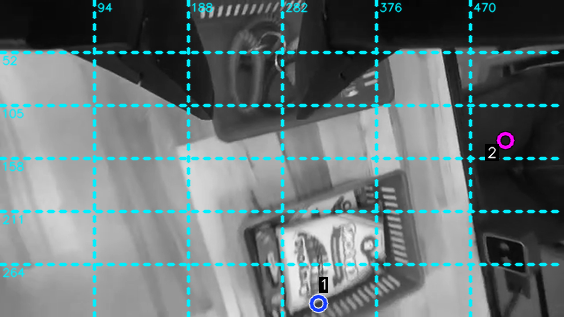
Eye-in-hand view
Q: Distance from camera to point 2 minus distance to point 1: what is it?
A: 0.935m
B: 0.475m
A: B
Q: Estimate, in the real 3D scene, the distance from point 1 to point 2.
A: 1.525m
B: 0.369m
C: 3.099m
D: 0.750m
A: D
